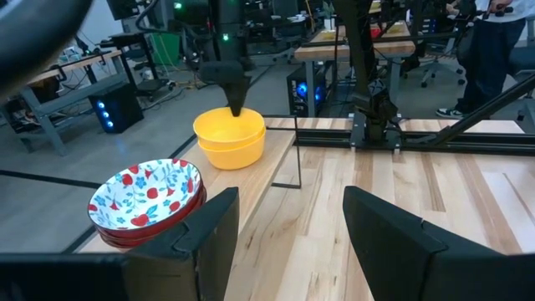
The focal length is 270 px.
Could you tell me the side and height adjustment to line the gripper up with the top floral bowl at <136, 201>? (Unit: cm)
Answer: left 17.7, down 11.7
The yellow bowl at <231, 159> - right of the hand or not?
Answer: Nope.
Along the approach direction, how far is the top floral bowl at <136, 201> past the fingertips? (Unit: cm) Just the number.
Answer: 19.9
How much distance separates the camera from the yellow bowl at <231, 159>? (Unit: cm) Just the number.
Answer: 43.7
